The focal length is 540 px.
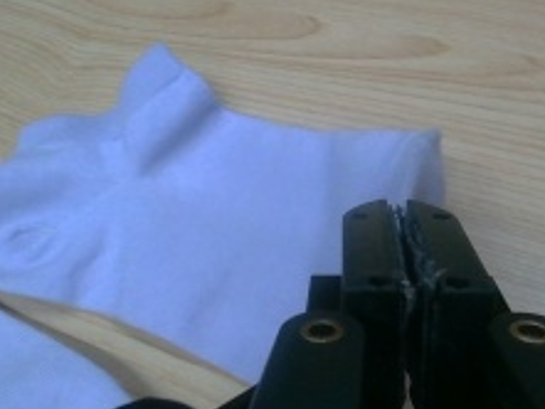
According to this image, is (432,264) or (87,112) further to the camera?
(87,112)

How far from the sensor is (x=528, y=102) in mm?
174

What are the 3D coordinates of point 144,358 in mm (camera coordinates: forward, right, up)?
(160, -37, -45)

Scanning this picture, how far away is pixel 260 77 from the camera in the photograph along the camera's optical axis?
20.6 cm

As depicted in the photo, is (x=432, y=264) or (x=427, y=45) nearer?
(x=432, y=264)

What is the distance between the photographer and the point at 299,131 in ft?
0.61

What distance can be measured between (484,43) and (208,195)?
0.12m

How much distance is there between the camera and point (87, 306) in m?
0.17

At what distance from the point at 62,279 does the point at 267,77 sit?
100 mm

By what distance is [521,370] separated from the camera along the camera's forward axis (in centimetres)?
6.0

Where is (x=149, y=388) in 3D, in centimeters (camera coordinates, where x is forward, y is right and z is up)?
(15.5, -3.4, -5.2)

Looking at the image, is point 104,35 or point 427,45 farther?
point 104,35

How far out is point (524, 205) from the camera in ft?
0.51

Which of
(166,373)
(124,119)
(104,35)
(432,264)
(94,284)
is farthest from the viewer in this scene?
(104,35)

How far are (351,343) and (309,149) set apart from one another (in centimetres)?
12.0

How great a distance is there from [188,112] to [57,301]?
0.246 feet

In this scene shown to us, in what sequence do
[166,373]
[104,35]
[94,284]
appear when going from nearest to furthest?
[166,373], [94,284], [104,35]

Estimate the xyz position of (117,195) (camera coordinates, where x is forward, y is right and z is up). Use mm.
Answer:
(193, -53, 3)

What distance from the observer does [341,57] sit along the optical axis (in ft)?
0.67

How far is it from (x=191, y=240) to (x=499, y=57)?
0.413 ft

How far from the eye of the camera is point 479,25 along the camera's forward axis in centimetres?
19.6

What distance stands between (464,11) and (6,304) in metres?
0.19

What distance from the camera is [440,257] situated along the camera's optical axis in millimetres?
81
